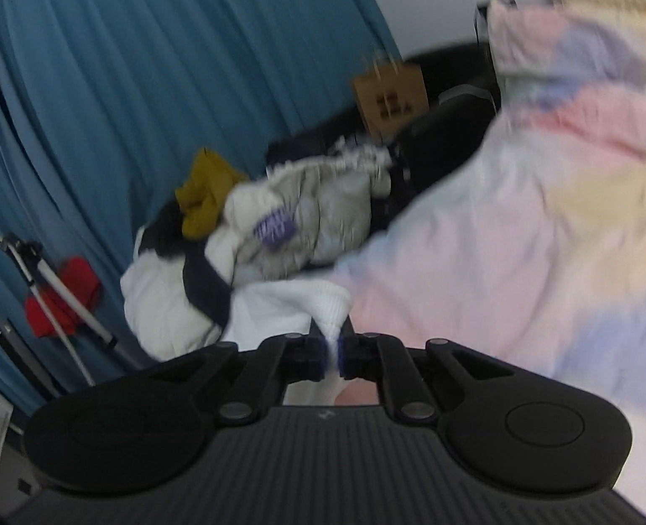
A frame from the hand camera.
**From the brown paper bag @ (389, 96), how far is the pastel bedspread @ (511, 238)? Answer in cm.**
104.5 centimeters

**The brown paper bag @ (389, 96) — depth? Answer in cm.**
112.7 centimeters

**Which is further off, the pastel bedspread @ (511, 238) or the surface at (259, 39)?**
the surface at (259, 39)

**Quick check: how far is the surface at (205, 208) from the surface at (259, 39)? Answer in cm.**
85.8 centimeters

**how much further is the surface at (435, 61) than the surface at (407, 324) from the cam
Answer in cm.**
79.4 centimeters

